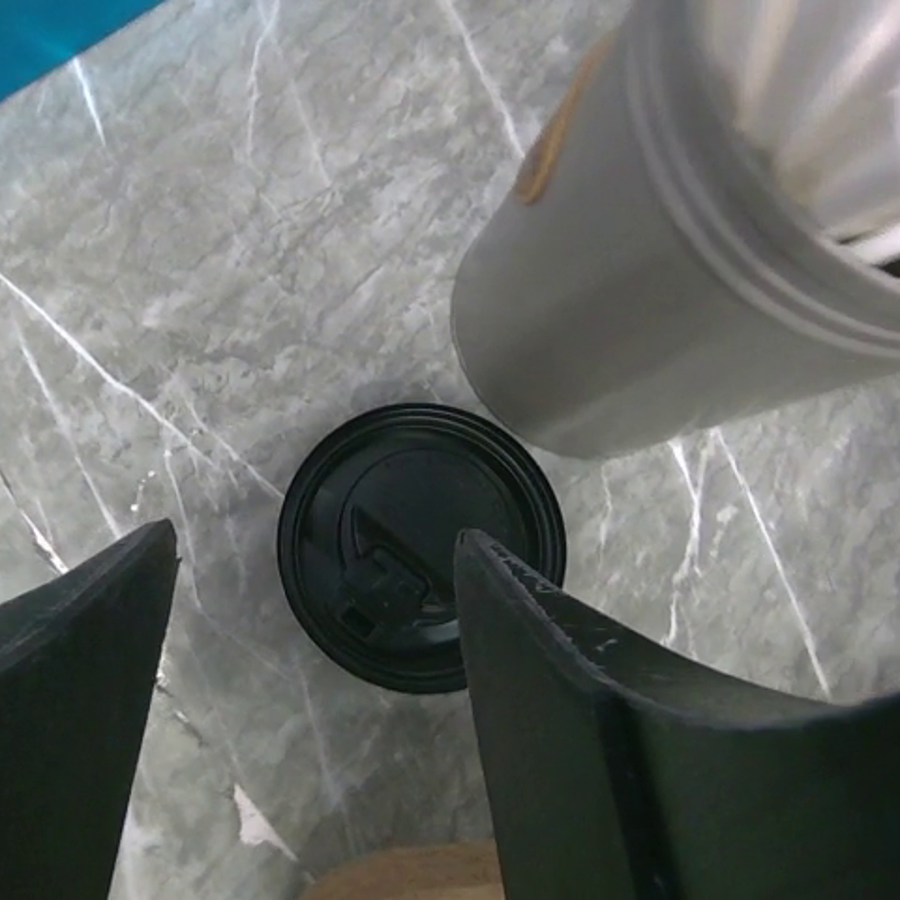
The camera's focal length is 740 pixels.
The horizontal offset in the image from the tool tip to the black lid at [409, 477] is 1.1 inches to the right.
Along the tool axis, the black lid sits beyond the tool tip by 2.9 inches.
